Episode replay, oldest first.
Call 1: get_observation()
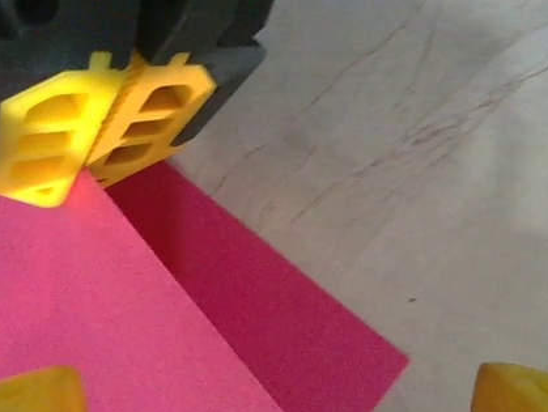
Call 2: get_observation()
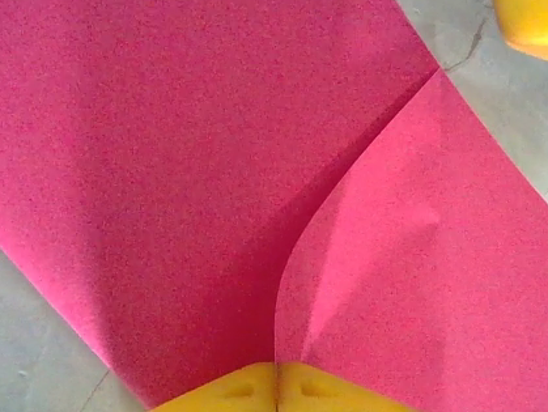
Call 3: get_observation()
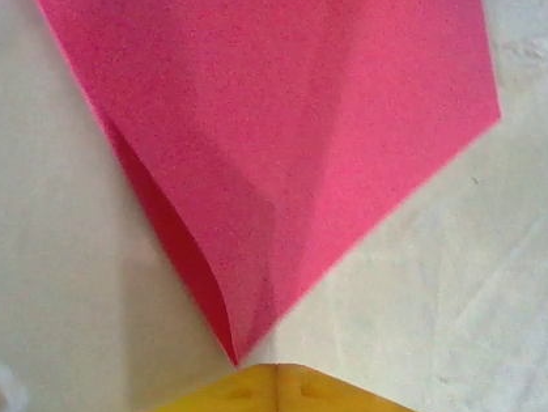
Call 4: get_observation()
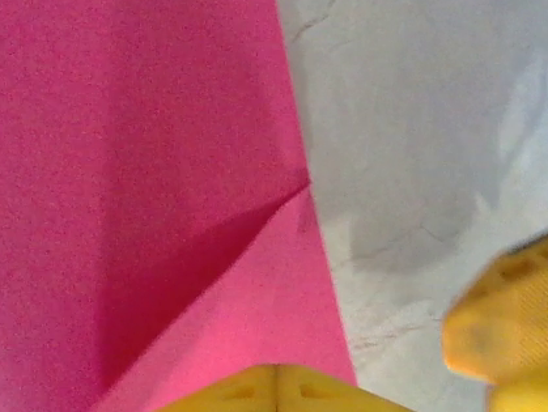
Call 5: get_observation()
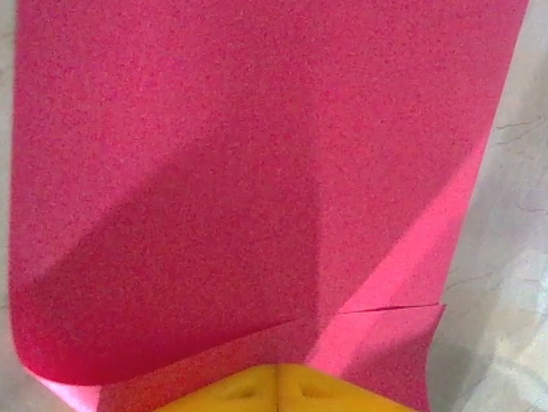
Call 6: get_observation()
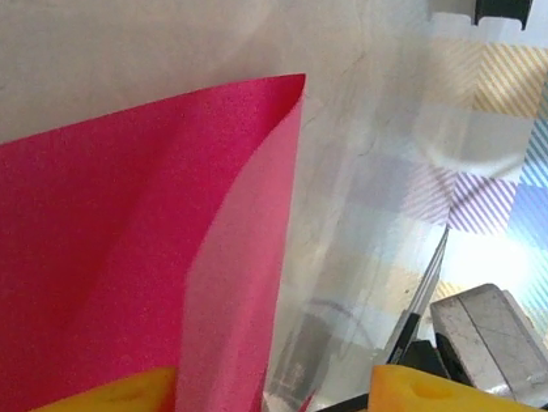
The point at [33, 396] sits 83 mm from the camera.
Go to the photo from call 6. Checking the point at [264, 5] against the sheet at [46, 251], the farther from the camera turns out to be the point at [264, 5].
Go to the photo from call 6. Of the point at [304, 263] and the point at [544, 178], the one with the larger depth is the point at [544, 178].
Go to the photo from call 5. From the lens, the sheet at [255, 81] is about 73 mm away.
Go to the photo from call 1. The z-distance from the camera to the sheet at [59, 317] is 136 mm.
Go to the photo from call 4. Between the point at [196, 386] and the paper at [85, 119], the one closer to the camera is the paper at [85, 119].
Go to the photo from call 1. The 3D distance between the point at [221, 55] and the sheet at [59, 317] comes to 84 mm.
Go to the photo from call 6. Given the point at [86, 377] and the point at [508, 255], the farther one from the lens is the point at [508, 255].
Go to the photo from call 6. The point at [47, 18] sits 69 mm from the camera.
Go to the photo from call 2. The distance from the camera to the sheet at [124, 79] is 90 mm.
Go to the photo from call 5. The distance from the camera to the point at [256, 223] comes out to 80 mm.
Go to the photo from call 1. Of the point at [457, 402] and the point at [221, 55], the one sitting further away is the point at [457, 402].
